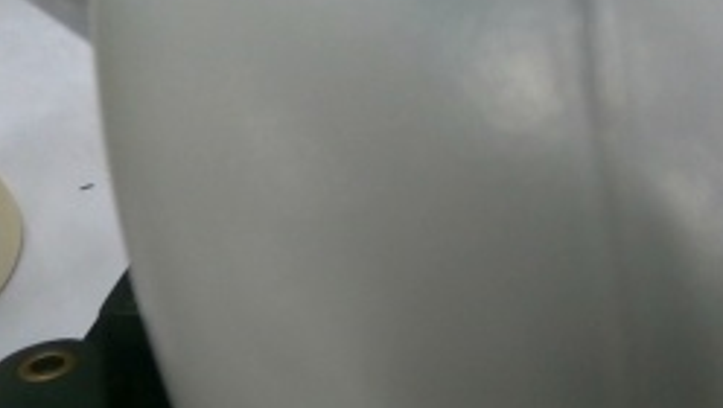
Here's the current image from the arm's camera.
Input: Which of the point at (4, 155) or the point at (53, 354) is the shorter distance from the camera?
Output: The point at (53, 354) is nearer.
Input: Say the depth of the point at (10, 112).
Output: Roughly 27.5 centimetres from the viewpoint.
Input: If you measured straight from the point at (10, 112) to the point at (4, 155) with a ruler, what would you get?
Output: It comes to 2.4 centimetres.
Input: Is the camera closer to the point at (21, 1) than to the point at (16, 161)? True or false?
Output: False.
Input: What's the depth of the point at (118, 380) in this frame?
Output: Depth: 7.4 centimetres.
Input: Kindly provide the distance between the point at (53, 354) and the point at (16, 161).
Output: My estimate is 22.2 centimetres.
